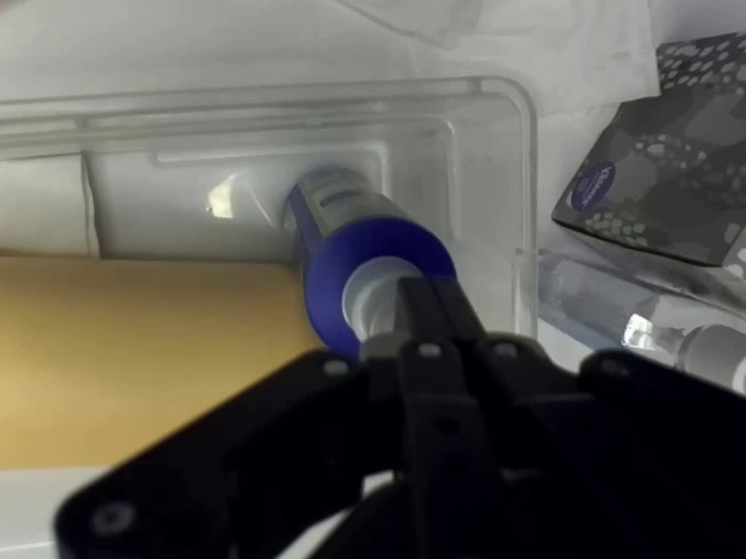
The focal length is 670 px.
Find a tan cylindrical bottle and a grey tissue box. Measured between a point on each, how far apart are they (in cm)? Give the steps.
Tan cylindrical bottle: at (80, 365), depth ≈ 26.1 cm
Grey tissue box: at (709, 138), depth ≈ 28.9 cm
Gap across the image ≈ 27.9 cm
Depth gap = 28.9 - 26.1 = 2.8 cm
Distance = √(gap across the image² + depth gap²) = √(27.9² + 2.8²) = 28.0 cm
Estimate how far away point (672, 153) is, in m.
0.307
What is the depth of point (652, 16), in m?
0.365
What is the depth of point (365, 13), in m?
0.337
